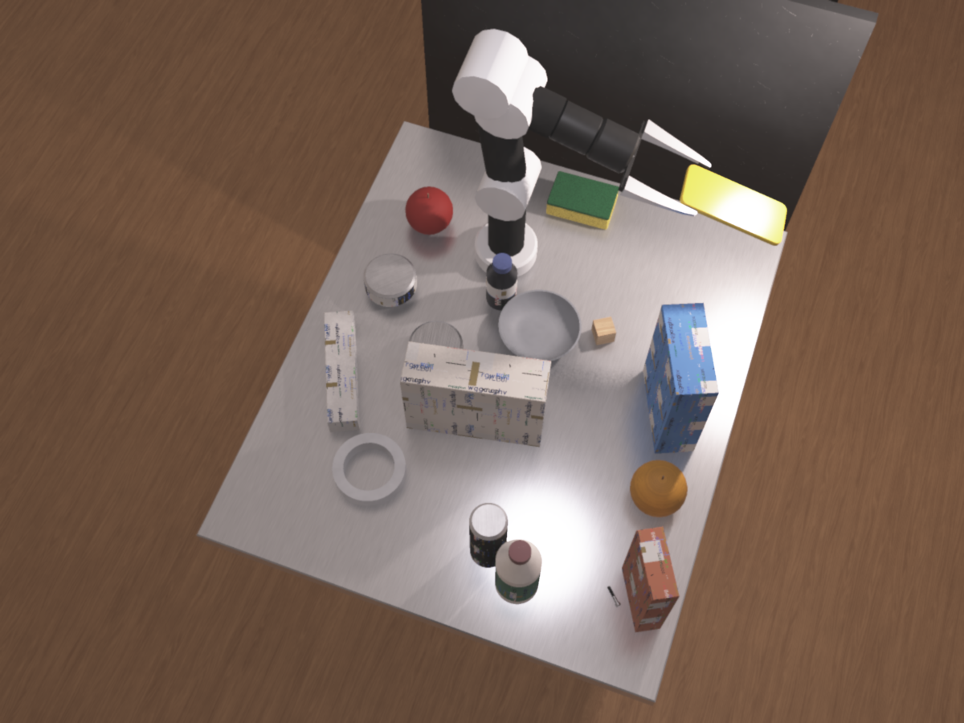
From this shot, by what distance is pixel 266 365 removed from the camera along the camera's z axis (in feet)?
8.999

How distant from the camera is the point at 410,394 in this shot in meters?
1.568

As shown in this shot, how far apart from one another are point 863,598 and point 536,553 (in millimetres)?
1307

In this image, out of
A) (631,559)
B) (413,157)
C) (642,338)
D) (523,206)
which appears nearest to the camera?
(631,559)

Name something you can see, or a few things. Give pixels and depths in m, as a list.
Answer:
- cube [603, 330]: 1.722 m
- can [390, 279]: 1.758 m

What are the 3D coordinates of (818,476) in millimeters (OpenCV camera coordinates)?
(799, 274, 2608)

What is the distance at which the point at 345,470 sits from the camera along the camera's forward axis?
5.393ft

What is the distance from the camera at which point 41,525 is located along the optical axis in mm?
2551

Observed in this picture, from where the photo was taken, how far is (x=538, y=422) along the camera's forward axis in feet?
5.201

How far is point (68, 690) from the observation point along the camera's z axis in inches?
93.70

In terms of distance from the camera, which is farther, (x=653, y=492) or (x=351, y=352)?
(x=351, y=352)

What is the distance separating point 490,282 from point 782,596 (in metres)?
1.206

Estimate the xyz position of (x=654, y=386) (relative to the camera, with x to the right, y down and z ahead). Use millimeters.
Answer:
(256, 36, 1631)

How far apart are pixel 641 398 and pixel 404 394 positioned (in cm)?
38.1

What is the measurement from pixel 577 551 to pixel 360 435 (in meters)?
0.366

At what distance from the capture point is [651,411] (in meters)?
1.662

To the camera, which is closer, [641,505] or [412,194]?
[641,505]

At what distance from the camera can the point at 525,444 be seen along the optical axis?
1663 millimetres
